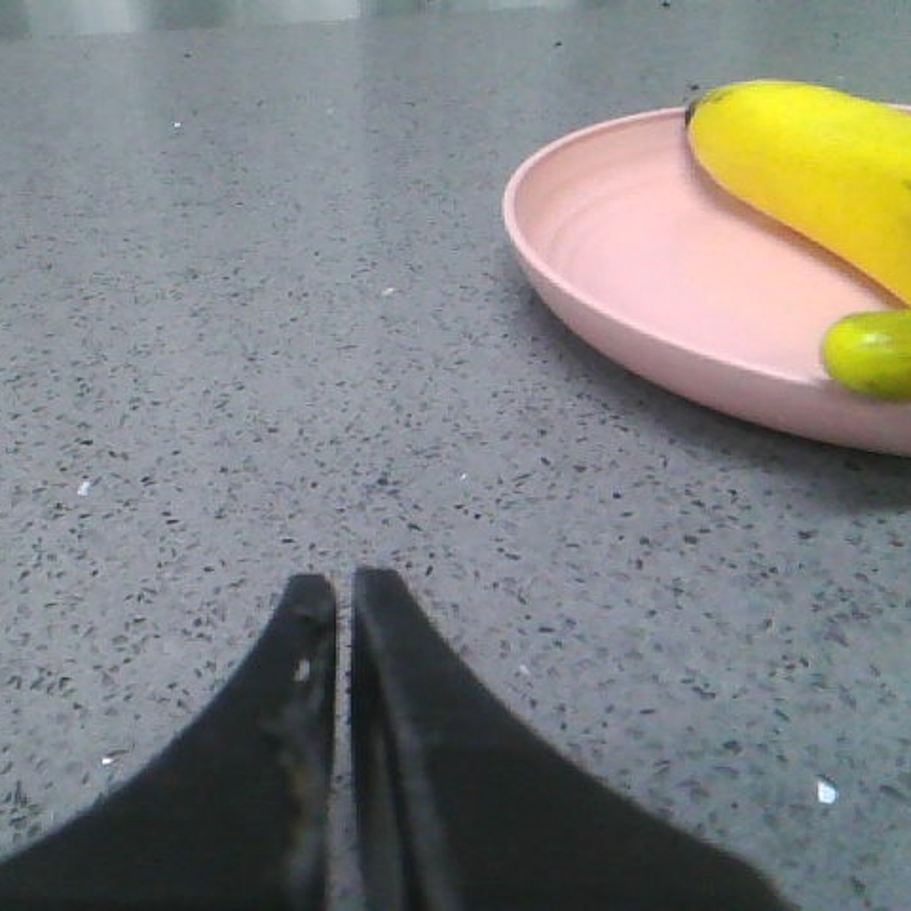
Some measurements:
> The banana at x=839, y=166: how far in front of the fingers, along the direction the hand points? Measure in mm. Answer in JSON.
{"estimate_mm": 174}
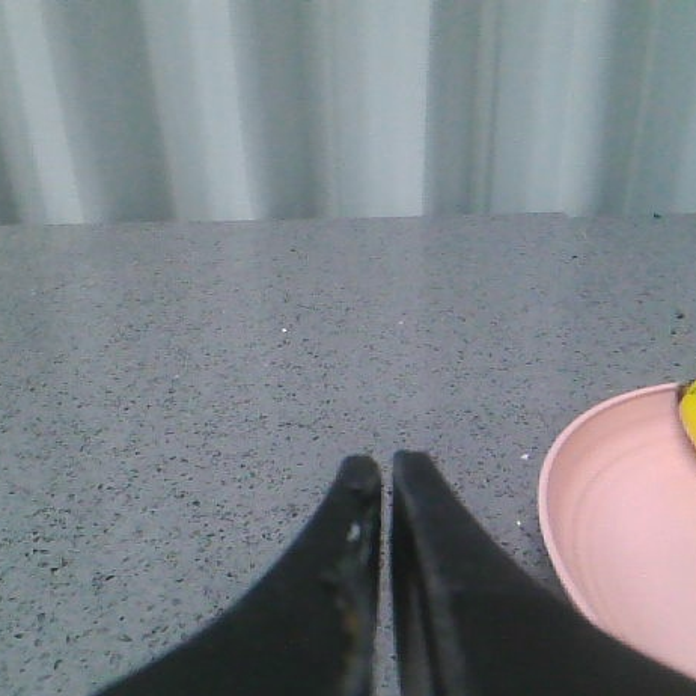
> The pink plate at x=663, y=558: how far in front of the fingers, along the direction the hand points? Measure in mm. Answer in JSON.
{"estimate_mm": 141}
